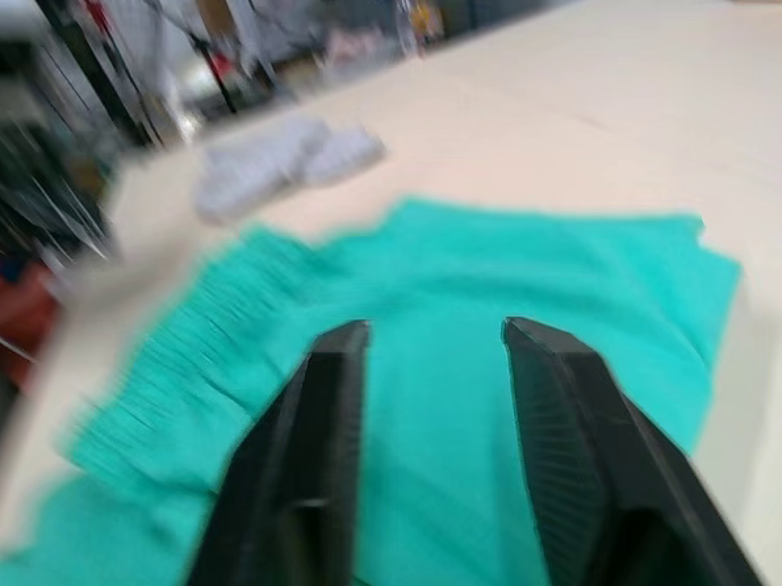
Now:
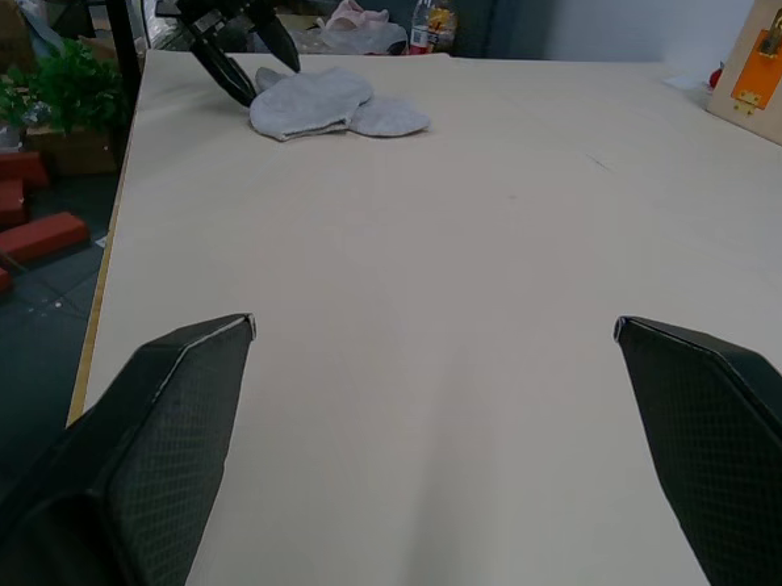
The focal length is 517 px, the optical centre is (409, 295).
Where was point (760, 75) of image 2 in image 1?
out of view
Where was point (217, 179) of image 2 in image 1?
[153, 289]
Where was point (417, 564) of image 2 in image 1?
out of view
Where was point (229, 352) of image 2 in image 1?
on the gripper
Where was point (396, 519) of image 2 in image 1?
out of view
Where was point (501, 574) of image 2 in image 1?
out of view
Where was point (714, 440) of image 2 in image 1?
on the gripper
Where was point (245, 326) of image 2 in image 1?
on the gripper
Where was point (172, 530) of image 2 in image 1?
on the gripper
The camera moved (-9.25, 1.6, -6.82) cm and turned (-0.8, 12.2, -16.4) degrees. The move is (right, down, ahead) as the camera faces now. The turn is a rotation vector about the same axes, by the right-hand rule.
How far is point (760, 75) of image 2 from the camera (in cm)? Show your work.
Match in image 1: out of view, so can't triangulate
Estimated depth: about 57.6 cm
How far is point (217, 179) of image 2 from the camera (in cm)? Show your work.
Match in image 1: (153, 289)
Lens distortion: small
With the camera's turn undone = (153, 289) rotated by (0.8, -12.2, 16.4) degrees = (14, 181)
Disparity in x = 14 - 217 = -203 px
Pixels from centre = 14 - 409 = -395 px
Depth = (focal length * move right - pixels from centre * move ahead) / disparity = (517 * (-9.25) - (-395) * (-6.82)) / (-203) = (-4782.25 - 2693.9) / (-203) = -7476.15 / (-203) = 36.8 cm
